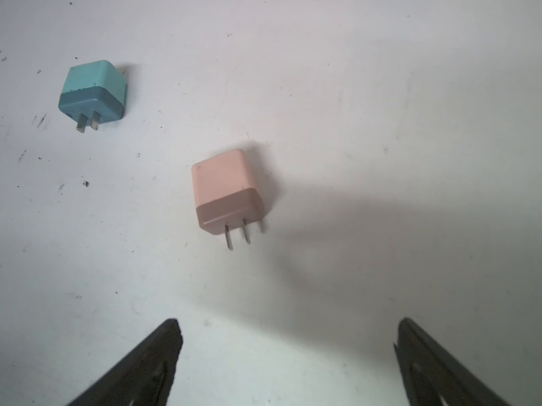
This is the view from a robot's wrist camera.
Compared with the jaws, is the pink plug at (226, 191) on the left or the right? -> Pretty sure it's left.
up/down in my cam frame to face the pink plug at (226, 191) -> Needs to go up.
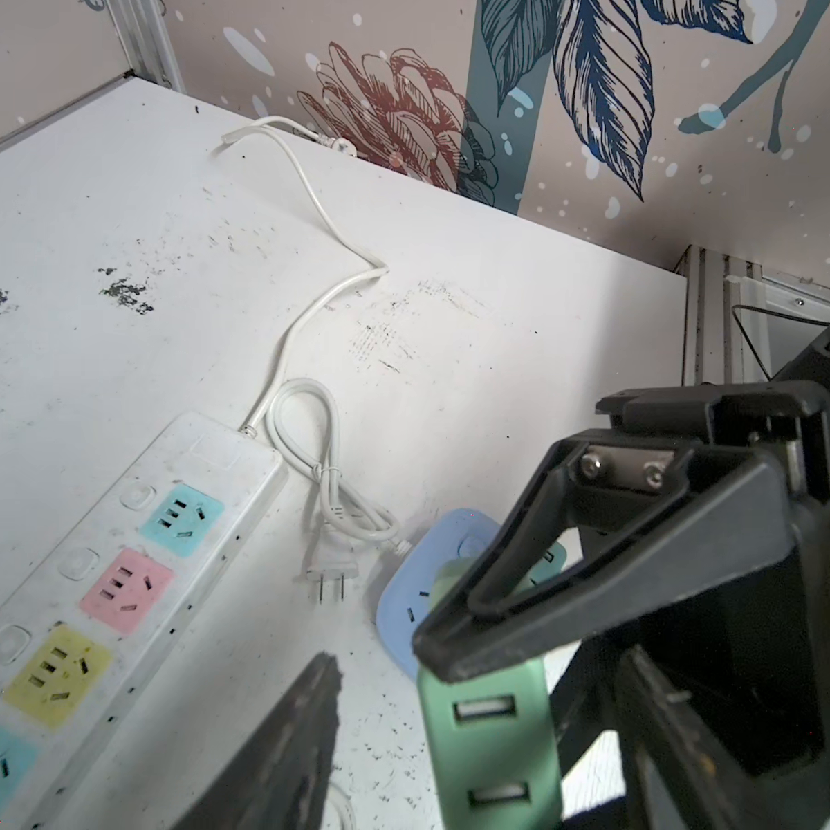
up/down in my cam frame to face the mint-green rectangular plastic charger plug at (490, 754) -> Needs to go down.
